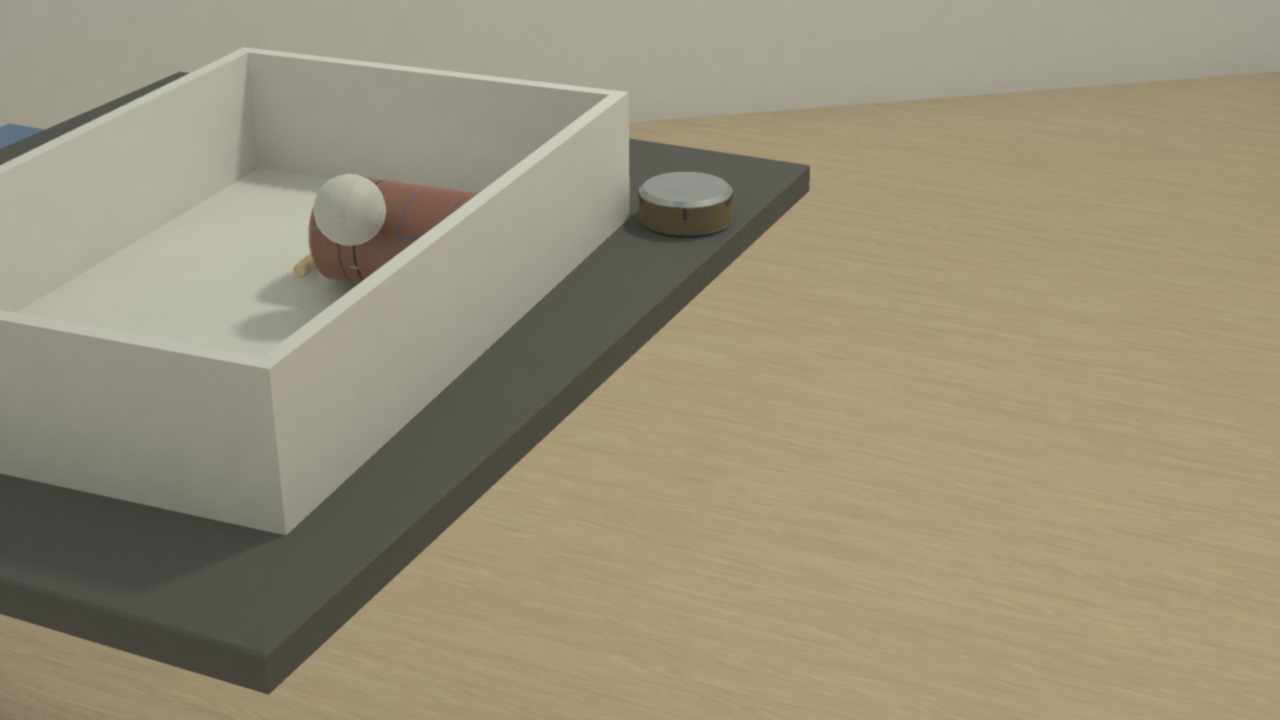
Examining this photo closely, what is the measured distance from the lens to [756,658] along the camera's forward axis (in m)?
2.52

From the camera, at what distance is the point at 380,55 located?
436.5 centimetres

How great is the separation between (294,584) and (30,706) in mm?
1452

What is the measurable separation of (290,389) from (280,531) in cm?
9.6

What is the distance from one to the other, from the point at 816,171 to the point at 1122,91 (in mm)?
1037

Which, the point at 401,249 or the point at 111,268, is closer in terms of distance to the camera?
the point at 401,249

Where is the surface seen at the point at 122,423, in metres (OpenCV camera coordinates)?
(-0.339, 0.042, 1.204)

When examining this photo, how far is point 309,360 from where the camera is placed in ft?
3.88

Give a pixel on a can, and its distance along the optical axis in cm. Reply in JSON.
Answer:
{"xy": [685, 204], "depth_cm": 163.0}

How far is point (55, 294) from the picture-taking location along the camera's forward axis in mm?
1533

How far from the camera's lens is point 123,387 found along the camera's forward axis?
3.904ft

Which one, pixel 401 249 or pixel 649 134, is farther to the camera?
pixel 649 134

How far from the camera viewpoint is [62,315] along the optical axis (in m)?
1.50

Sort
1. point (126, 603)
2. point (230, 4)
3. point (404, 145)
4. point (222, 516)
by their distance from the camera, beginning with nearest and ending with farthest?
point (126, 603) < point (222, 516) < point (404, 145) < point (230, 4)

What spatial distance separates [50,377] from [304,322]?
297mm

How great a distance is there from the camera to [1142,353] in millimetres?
3375

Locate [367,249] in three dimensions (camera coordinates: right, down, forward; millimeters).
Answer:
(-221, -90, 1490)

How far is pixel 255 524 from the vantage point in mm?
1197
